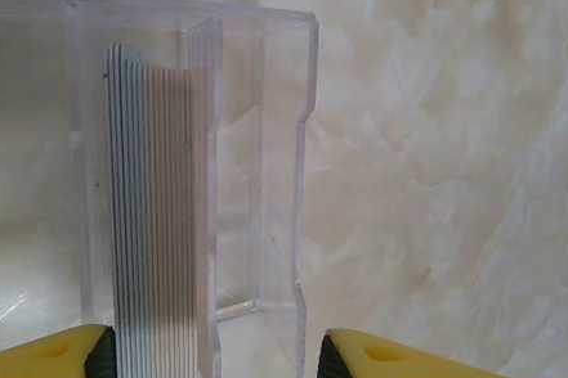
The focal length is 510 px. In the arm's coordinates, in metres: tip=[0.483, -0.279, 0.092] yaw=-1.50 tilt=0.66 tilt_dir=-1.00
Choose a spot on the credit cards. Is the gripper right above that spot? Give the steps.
Credit cards: at (156, 241)
Where the gripper would land: (194, 332)
Offset right in the picture ≈ -0.009 m
Offset up in the picture ≈ 0.021 m
Picture right, in the arm's axes = (cos(yaw), sin(yaw)) = (cos(-1.50), sin(-1.50)) = (0.071, -0.997)
Picture up, in the arm's axes = (-sin(yaw), cos(yaw)) = (0.997, 0.071)
Move = offset right × picture right + offset up × picture up = -0.009 × (0.071, -0.997) + 0.021 × (0.997, 0.071) = (0.020, 0.010) m
Target = tip + move = (0.483, -0.279) + (0.020, 0.010) = (0.503, -0.269) m
Distance to move = √(0.020² + 0.010²) = 0.022 m
Lined up (within 0.02 m)? 0.022 ≥ 0.02, so no
